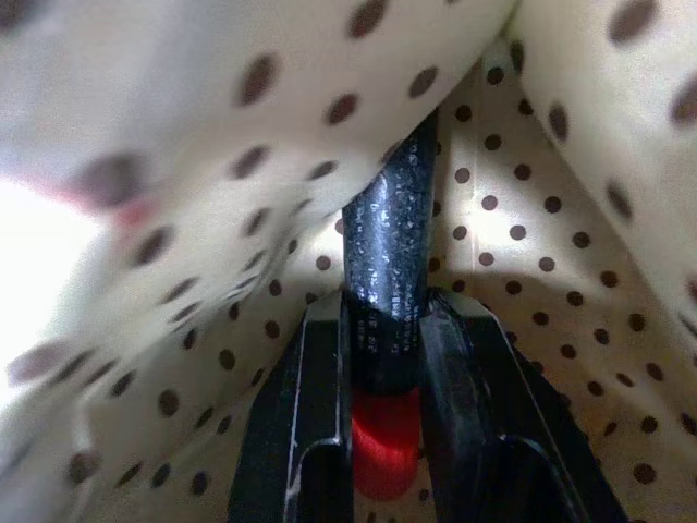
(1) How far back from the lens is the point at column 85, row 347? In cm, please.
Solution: approx. 6.2 centimetres
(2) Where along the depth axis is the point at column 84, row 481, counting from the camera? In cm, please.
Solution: approx. 7.2 centimetres
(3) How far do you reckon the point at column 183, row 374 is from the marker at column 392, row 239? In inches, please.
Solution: approx. 2.0 inches
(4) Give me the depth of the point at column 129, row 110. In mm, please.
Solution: approx. 50 millimetres
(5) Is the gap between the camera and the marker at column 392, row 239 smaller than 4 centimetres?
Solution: no
